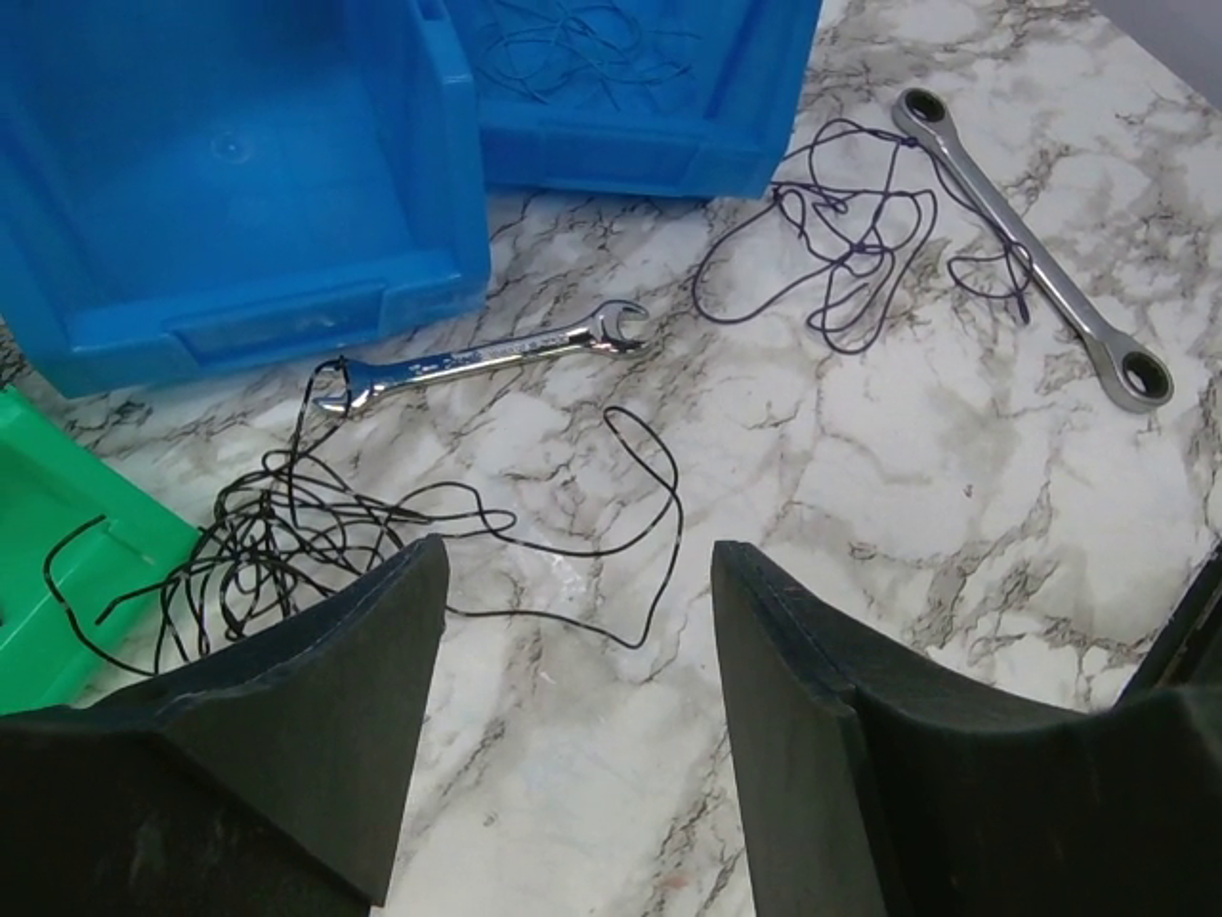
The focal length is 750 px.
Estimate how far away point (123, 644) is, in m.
0.253
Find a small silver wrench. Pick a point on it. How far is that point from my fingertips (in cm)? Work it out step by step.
Where the fingertips would meet: pixel (584, 562), depth ≈ 14.9 cm
Small silver wrench: pixel (1135, 377), depth ≈ 40.3 cm
Ahead = object depth − fingertip depth = 40.3 − 14.9 = 25.4 cm
Right of the fingertips ≈ 28.9 cm
Down from the fingertips ≈ -6.8 cm
Straight-line distance = √(ahead² + right² + down²) = √(25.4² + 28.9² + (-6.8)²) = 39.1 cm
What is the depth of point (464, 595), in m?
0.284
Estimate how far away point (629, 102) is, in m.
0.401
